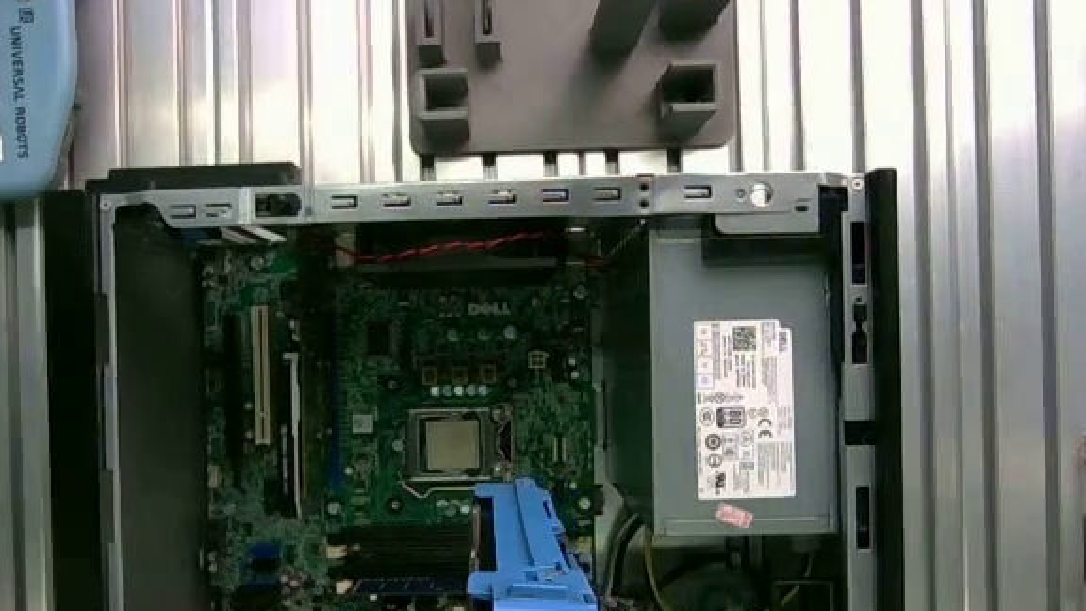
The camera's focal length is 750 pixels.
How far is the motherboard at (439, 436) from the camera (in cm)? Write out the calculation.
Real size ≈ 24.1 cm
Endpoints: (207, 441), (592, 434)
Size in the image = sqrt((592 - 207)^2 + (441 - 434)^2) = 385 px
Depth = focal length * real size / size in the image = 750 * 24.1 / 385 = 46.9 cm
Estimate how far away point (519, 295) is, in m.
0.47
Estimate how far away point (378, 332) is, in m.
0.47
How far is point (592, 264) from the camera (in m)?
0.45
